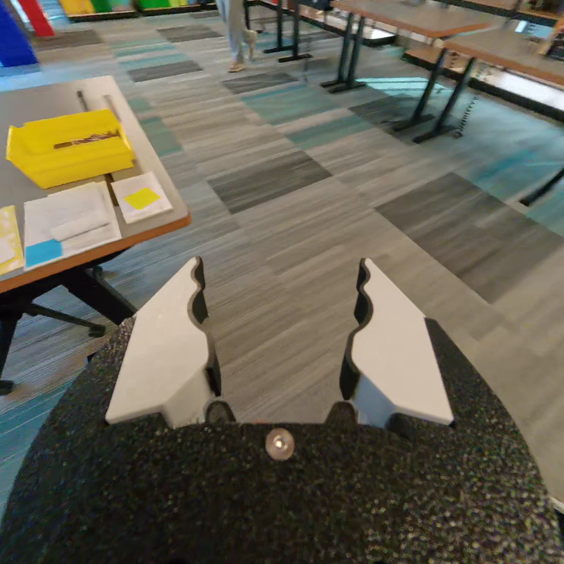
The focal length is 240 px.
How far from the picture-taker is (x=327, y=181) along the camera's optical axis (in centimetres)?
191.0

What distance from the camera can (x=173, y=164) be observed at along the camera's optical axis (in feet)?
6.504

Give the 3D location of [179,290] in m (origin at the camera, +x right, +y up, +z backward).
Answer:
(-0.044, -0.003, -0.102)

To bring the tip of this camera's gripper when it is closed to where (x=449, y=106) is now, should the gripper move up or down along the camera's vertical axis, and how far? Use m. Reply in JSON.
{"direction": "up", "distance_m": 1.557}

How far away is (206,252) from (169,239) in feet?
0.891

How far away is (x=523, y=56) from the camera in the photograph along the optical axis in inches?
59.87

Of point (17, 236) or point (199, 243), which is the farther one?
point (199, 243)

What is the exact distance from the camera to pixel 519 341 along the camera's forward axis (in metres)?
1.200

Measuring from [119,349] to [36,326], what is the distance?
1.637 meters

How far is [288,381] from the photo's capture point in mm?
1077

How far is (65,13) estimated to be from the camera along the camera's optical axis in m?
4.218

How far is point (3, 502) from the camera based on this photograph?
0.835 m

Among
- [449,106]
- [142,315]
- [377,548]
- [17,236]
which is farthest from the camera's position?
[449,106]

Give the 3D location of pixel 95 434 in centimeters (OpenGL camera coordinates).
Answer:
(-4.4, -3.5, -5.5)

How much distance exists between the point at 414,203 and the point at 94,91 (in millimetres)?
2016

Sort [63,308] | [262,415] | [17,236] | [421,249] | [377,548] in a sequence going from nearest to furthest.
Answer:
[377,548] → [17,236] → [262,415] → [63,308] → [421,249]

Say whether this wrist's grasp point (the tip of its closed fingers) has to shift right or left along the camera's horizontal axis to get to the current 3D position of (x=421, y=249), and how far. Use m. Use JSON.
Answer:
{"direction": "right", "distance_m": 0.902}

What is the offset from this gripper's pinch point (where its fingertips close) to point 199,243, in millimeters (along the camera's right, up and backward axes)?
(-527, 234, -1367)

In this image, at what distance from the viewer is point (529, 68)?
1.426 meters

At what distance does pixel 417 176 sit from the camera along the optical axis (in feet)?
6.444

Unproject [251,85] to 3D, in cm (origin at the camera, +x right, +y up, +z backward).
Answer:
(-37.4, 244.1, -293.7)

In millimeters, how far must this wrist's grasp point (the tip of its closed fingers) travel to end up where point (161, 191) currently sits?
730

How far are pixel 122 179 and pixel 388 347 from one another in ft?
3.050

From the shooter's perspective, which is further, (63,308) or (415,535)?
(63,308)

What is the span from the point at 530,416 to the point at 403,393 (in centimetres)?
151.0

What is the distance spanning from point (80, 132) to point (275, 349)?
3.673ft

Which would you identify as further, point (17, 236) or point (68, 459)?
point (17, 236)
